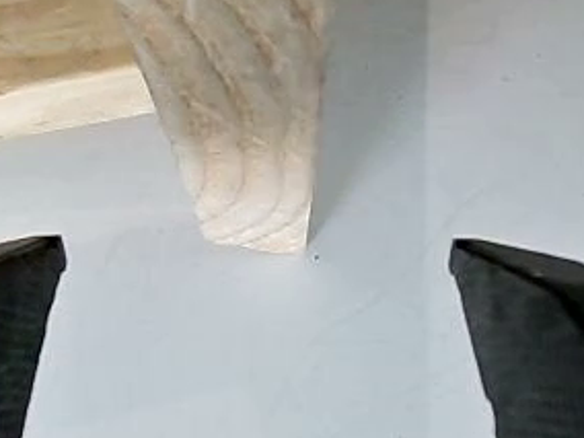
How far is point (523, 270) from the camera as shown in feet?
0.268

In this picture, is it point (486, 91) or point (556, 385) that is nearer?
point (556, 385)

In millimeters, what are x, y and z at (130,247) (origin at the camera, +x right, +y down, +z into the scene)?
(-43, 8, 162)

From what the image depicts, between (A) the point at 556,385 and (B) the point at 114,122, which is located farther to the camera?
(B) the point at 114,122

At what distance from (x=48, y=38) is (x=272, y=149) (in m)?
0.084

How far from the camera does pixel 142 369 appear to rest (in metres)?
0.153

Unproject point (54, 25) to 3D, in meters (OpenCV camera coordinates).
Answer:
(-0.064, -0.052, 0.163)

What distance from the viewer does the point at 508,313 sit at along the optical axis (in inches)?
3.29

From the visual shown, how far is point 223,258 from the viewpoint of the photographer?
0.524ft

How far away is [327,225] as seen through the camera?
0.523 feet

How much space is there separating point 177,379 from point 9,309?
0.250 ft

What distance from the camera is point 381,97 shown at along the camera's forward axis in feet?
0.553

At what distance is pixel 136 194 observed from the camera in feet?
0.547

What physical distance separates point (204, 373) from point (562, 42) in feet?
0.408

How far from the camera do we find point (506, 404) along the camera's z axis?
8.6cm

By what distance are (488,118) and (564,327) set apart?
10.1 centimetres

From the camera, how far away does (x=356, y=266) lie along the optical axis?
152 millimetres

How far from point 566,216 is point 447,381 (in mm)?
49

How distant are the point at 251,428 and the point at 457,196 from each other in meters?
0.074

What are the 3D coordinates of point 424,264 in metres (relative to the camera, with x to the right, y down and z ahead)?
(0.032, 0.011, 0.154)
